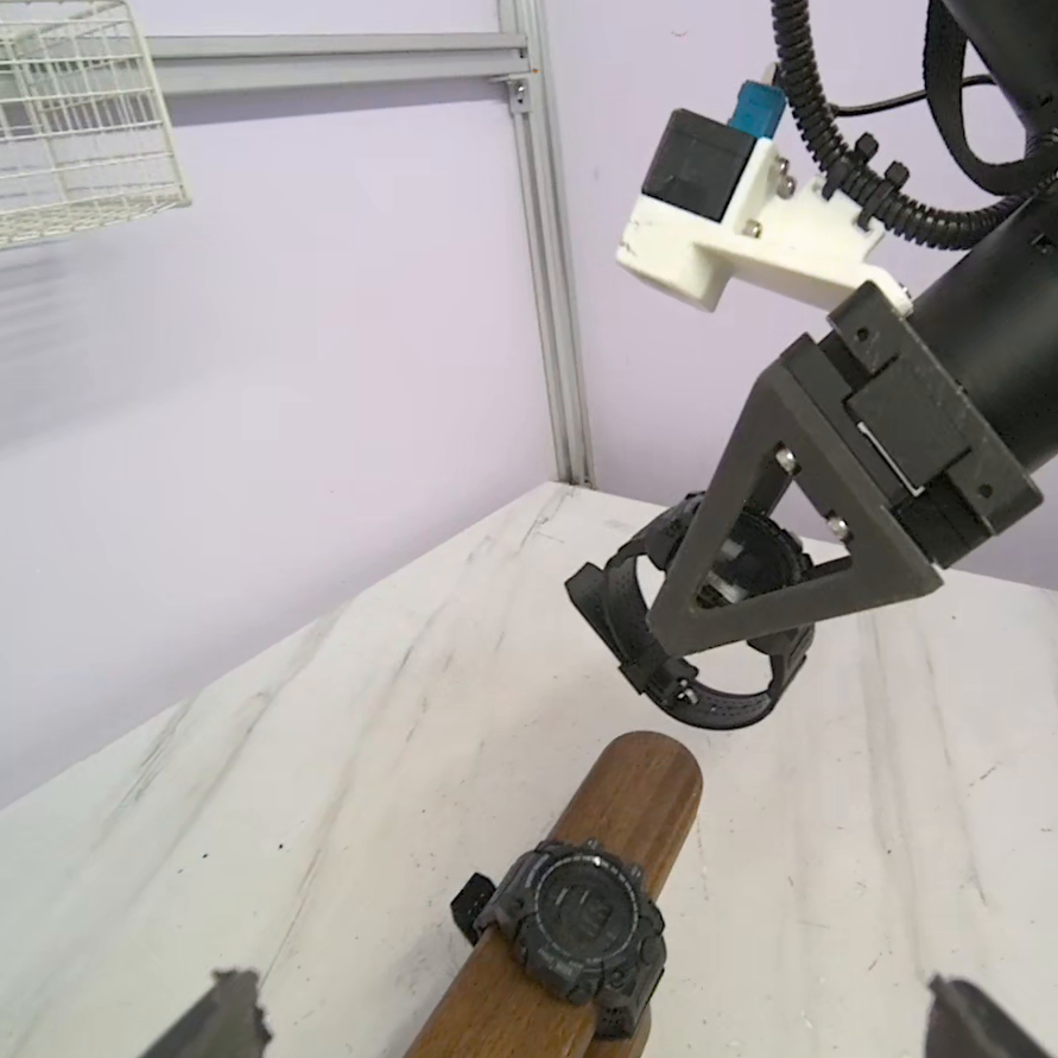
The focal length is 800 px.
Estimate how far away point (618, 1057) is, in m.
0.315
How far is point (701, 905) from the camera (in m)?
0.403
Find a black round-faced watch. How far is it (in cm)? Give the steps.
Location: (569, 906)
Endpoints: (510, 869), (659, 981)
Span in pixels = sqrt((659 - 510)^2 + (981 - 869)^2) = 186 px
Physical span ≈ 6.4 cm
Distance from the camera = focal length * physical span / span in pixels = 800 * 6.4 / 186 = 27.5 cm
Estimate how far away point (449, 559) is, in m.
0.750
